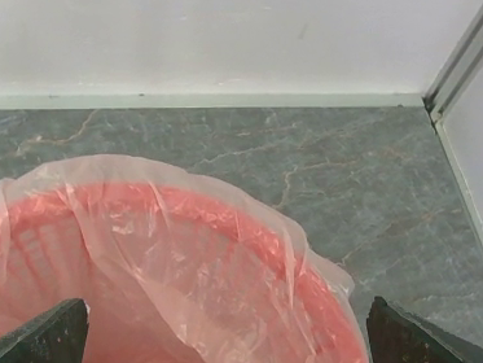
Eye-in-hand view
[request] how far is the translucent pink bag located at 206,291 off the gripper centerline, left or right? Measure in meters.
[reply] 0.012 meters to the left to line up with the translucent pink bag located at 206,291.
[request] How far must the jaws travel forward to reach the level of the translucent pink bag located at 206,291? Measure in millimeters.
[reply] 99 millimeters forward.
